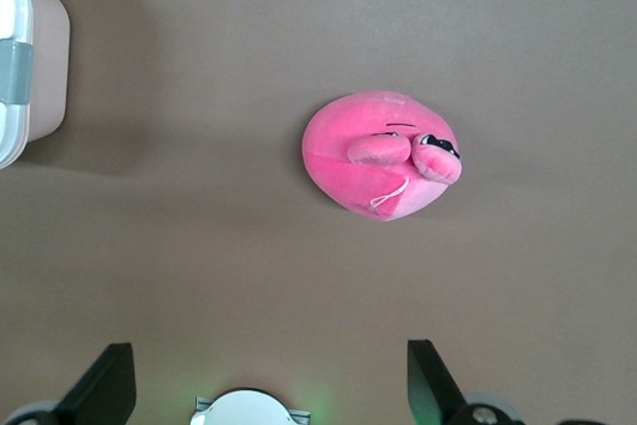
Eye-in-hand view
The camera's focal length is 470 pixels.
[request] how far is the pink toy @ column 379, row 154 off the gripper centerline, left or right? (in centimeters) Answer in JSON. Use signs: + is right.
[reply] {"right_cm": 8.9}
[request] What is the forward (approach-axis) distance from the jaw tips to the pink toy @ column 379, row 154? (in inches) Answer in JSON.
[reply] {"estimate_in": 11.6}
